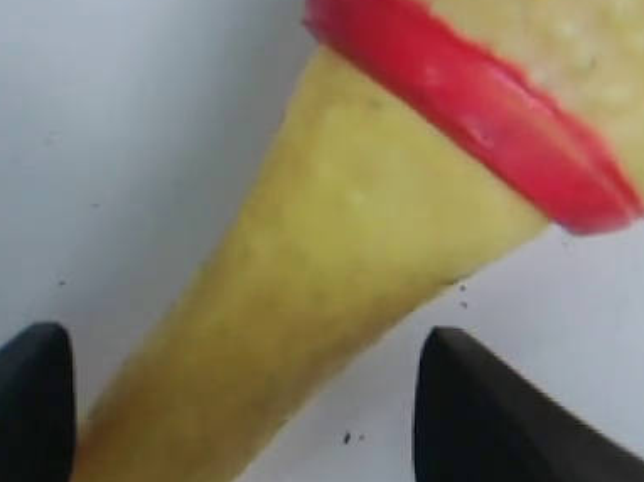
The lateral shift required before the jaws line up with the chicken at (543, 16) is 1.2in right.
